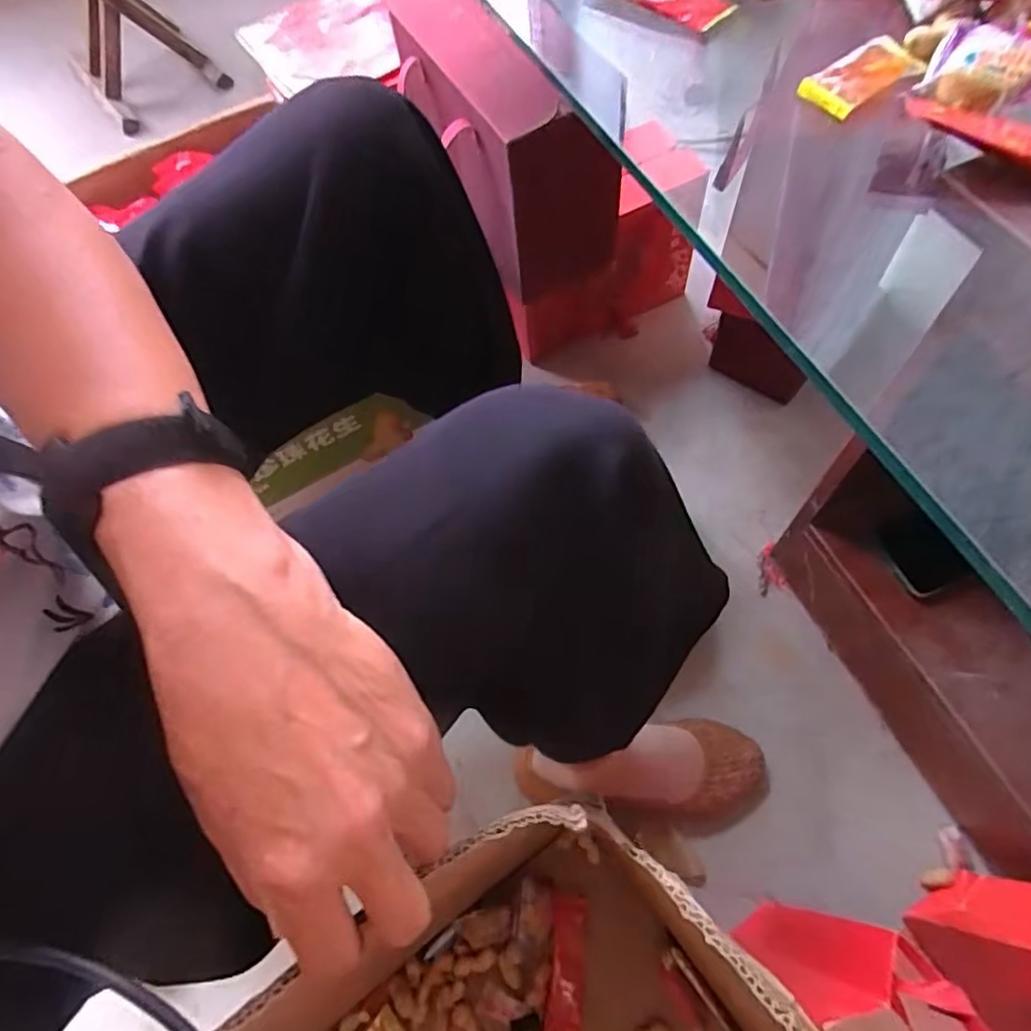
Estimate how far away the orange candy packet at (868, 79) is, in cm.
34.6
